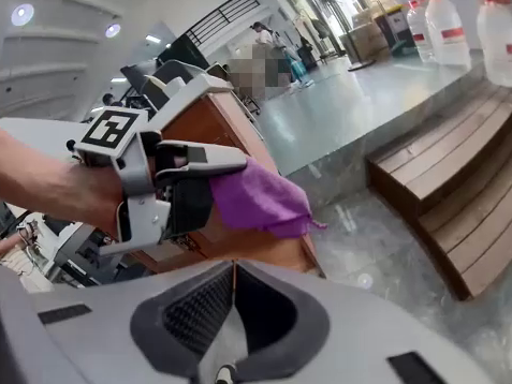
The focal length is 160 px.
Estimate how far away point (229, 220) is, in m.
0.205
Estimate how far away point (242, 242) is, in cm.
42.7
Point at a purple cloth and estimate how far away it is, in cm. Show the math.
Pixel: (256, 197)
Edge pixels: (223, 222), (297, 186)
Size in pixels = √((297 - 223)² + (222 - 186)²) = 82 px
Actual size ≈ 11.0 cm
Distance = focal length × actual size / size in pixels = 160 × 11.0 / 82 = 21.5 cm
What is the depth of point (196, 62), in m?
1.283
